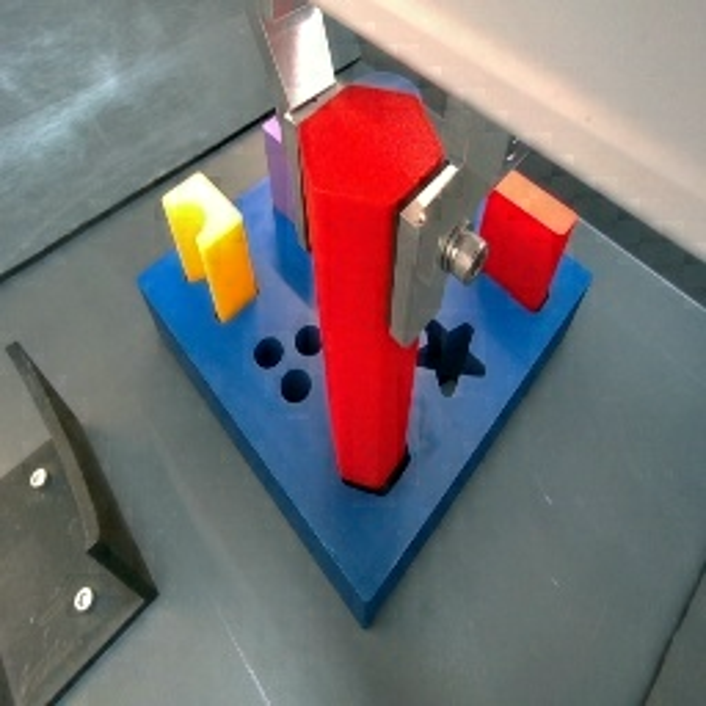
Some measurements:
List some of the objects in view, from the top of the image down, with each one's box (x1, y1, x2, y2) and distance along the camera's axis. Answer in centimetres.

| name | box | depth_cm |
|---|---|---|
| purple block | [262, 116, 295, 221] | 30.4 |
| red rectangular block | [480, 171, 576, 312] | 25.8 |
| yellow block | [163, 174, 256, 323] | 24.7 |
| blue board with holes | [138, 179, 590, 626] | 26.5 |
| black bracket | [0, 342, 157, 706] | 25.5 |

